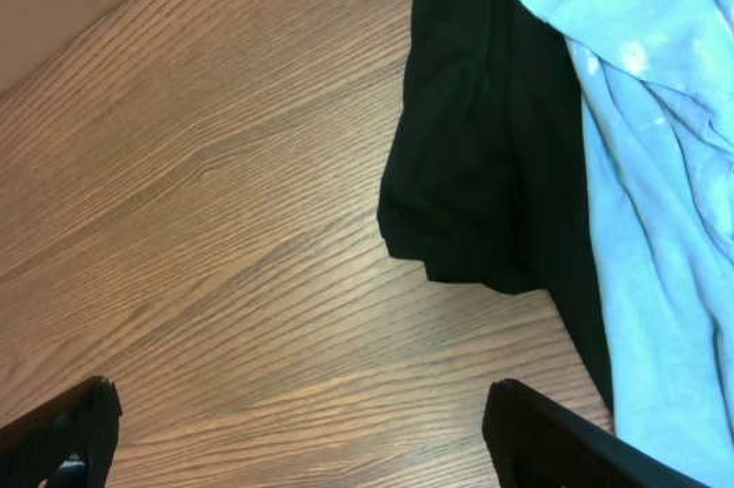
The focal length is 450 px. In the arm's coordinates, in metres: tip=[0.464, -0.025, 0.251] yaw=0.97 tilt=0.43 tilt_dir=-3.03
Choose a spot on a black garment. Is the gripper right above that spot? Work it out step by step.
Black garment: pixel (484, 182)
Where the gripper would land: (400, 252)
Gap right in the picture ≈ 0.055 m
Gap up in the picture ≈ 0.050 m
Picture right, in the arm's axes = (cos(yaw), sin(yaw)) = (cos(0.97), sin(0.97)) = (0.565, 0.825)
Picture up, in the arm's axes = (-sin(yaw), cos(yaw)) = (-0.825, 0.565)
Move = gap right × picture right + gap up × picture up = 0.055 × (0.565, 0.825) + 0.050 × (-0.825, 0.565) = (-0.010, 0.074) m
Goal = tip + move = (0.464, -0.025) + (-0.010, 0.074) = (0.454, 0.049) m
Distance to move = √((-0.010)² + 0.074²) = 0.075 m
Lined up (within 0.02 m)? 0.075 ≥ 0.02, so no
